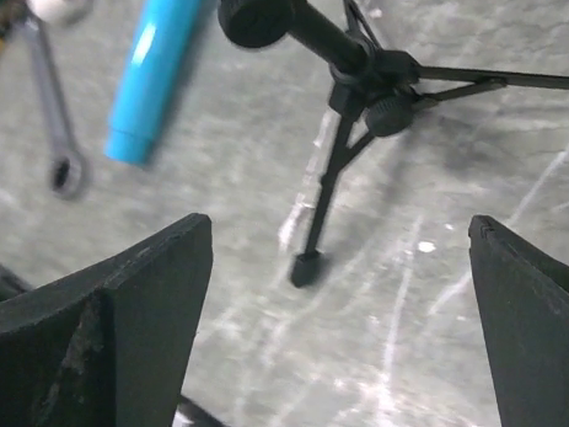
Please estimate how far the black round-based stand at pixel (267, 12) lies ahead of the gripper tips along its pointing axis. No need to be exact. 5 centimeters along the approach axis.
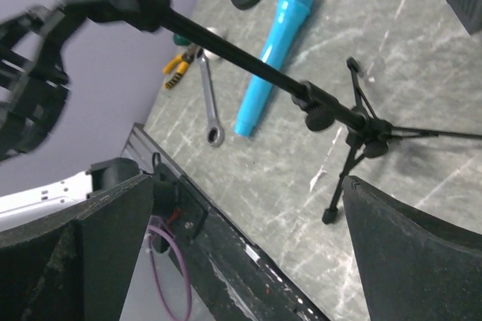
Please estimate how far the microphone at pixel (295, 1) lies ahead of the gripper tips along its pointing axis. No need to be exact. 35 centimeters along the approach axis.
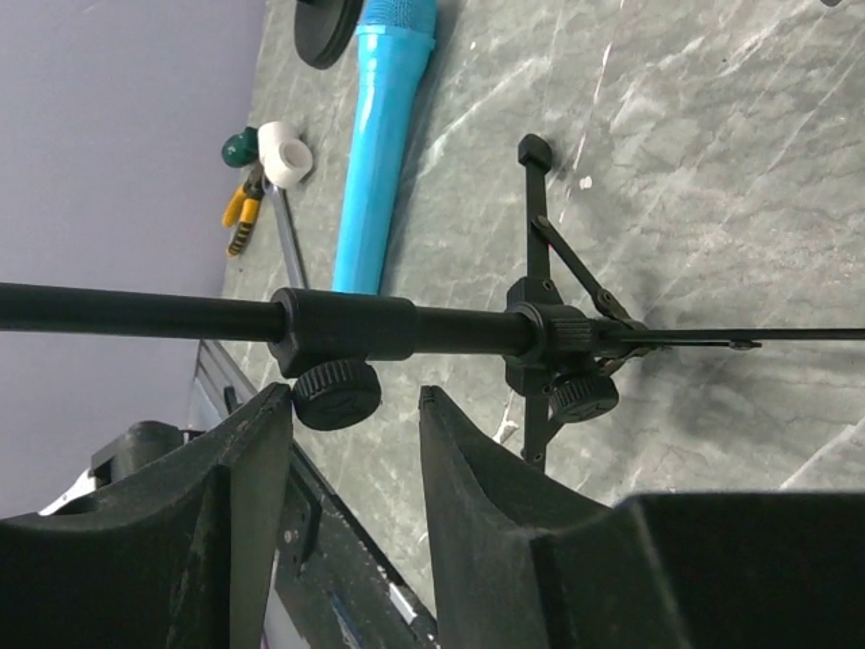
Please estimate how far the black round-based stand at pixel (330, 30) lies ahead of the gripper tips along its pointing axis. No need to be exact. 40 centimeters along the approach axis.
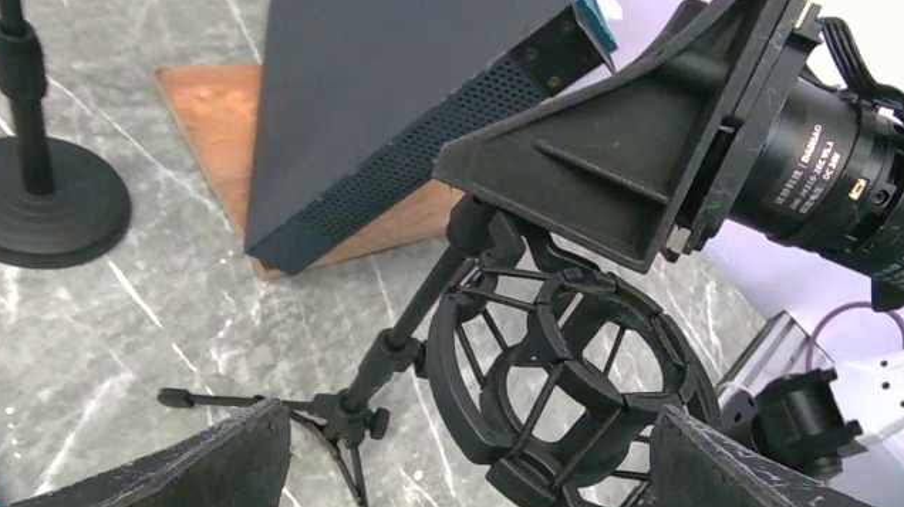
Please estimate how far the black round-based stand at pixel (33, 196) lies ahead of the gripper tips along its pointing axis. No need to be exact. 26 centimeters along the approach axis.
